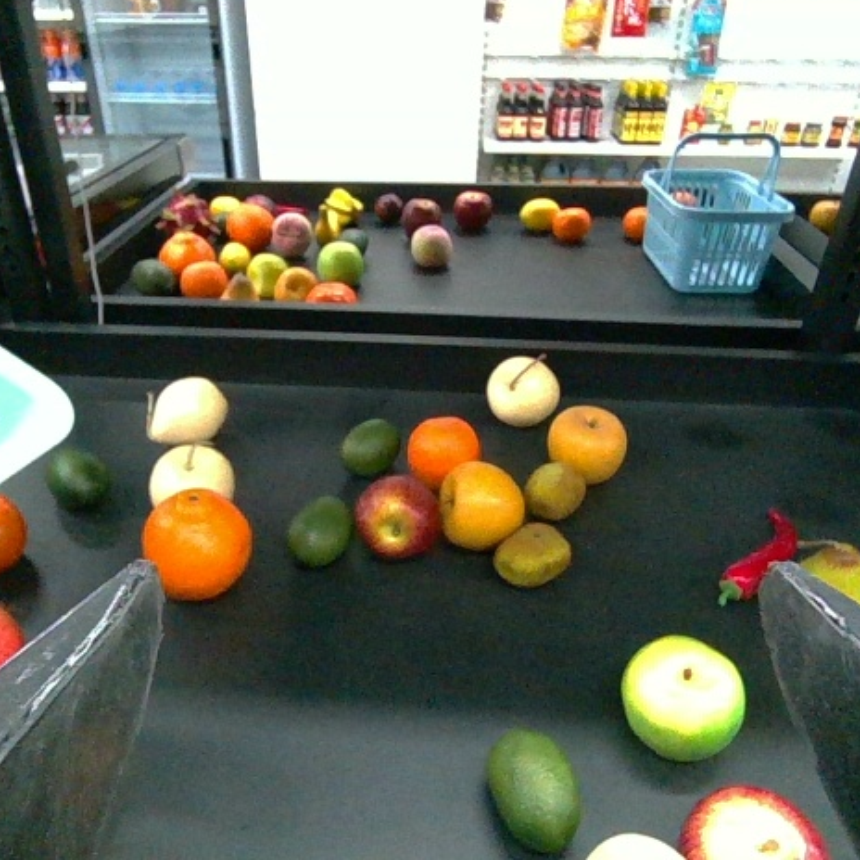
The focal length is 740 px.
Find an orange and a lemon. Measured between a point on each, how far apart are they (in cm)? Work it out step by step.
Orange: at (195, 536), depth ≈ 64.4 cm
Lemon: at (536, 215), depth ≈ 167.6 cm
Offset in the image plane ≈ 75.7 cm
Depth offset = 167.6 - 64.4 = 103.2 cm
Straight-line distance = sqrt(offset in the image plane^2 + depth offset^2) = sqrt(75.7^2 + 103.2^2) = 128.0 cm
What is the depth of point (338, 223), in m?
1.647
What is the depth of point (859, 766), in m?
0.083
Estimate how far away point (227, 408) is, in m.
0.924
